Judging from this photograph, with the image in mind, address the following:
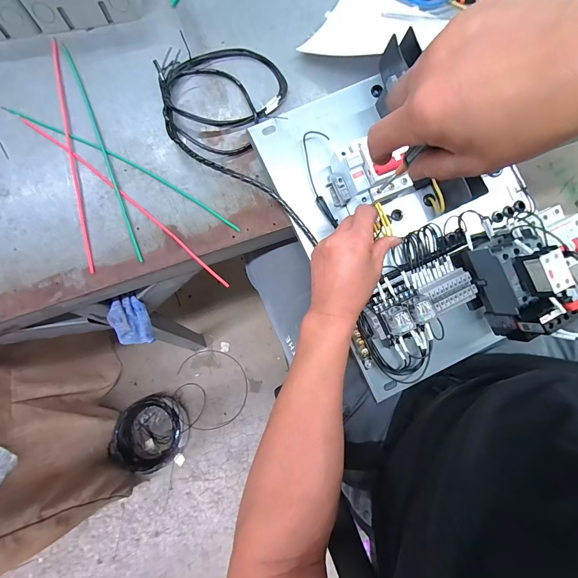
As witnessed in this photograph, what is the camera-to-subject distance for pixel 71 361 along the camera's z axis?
2.758 feet

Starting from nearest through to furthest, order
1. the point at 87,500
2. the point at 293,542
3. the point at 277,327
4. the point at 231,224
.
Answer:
the point at 293,542 → the point at 231,224 → the point at 277,327 → the point at 87,500

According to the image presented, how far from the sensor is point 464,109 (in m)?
0.176

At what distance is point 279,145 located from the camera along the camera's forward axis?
43.7 centimetres

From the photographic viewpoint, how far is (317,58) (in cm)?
50.9

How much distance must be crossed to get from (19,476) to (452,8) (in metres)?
1.178

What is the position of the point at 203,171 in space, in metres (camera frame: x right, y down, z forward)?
(-0.125, -0.172, 0.464)

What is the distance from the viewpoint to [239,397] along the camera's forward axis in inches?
37.85

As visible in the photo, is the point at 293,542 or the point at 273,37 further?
the point at 273,37

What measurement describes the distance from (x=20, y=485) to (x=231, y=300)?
0.652 meters

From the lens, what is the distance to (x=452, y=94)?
0.176 meters

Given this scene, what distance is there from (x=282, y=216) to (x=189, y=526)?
895mm

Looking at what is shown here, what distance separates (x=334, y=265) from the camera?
35.6 cm

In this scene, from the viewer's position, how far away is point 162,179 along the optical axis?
1.513 ft

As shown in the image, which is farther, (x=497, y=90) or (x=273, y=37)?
(x=273, y=37)

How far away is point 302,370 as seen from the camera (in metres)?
0.337

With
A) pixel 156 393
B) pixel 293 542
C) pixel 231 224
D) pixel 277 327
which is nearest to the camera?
pixel 293 542

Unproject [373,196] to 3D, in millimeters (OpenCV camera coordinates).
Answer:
(104, -114, 391)

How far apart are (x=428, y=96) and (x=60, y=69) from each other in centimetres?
63.0

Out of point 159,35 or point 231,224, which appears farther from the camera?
point 159,35

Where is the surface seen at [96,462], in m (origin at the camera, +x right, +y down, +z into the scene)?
(-0.509, 0.460, 0.840)

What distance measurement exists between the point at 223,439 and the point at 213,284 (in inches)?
18.76

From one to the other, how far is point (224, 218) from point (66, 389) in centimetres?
64.7
